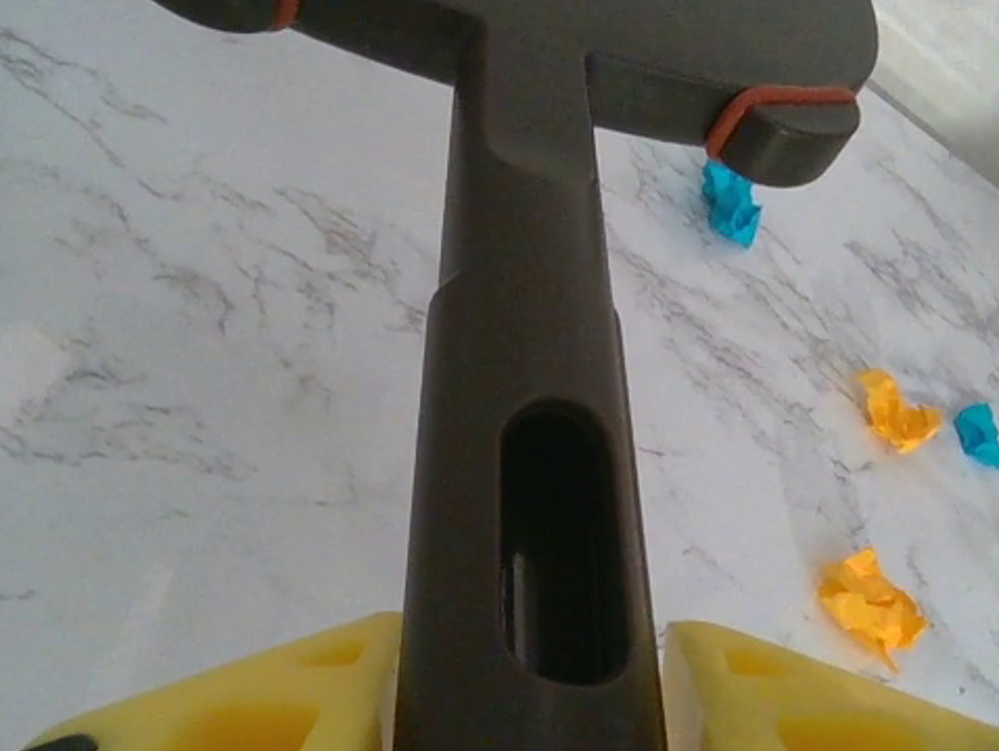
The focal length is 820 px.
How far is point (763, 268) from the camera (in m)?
0.404
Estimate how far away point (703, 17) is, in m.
0.135
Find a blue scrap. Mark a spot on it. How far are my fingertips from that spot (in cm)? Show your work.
Where the fingertips would meet: at (546, 661), depth ≈ 9.5 cm
Blue scrap: at (974, 425), depth ≈ 42.4 cm
Forward = object depth - fingertip depth = 42.4 - 9.5 = 32.9 cm
Right of the fingertips ≈ 22.7 cm
Down from the fingertips ≈ -2.0 cm
Total distance = √(forward² + right² + down²) = √(32.9² + 22.7² + (-2.0)²) = 40.0 cm
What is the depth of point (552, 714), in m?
0.066
